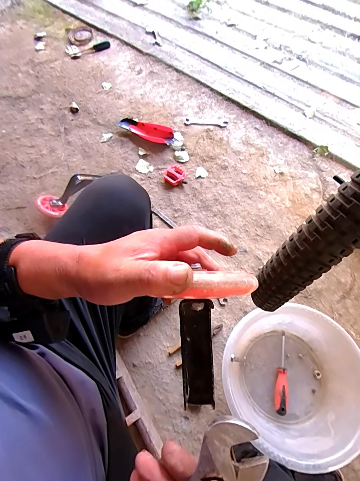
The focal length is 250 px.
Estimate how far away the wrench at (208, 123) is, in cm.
111.1
